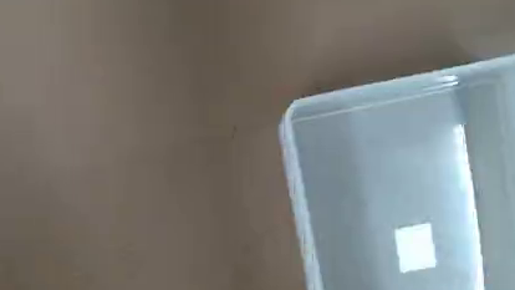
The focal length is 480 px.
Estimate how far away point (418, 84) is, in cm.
44.9
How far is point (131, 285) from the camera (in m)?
0.49
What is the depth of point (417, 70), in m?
0.46
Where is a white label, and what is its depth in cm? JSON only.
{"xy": [414, 247], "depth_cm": 47.6}
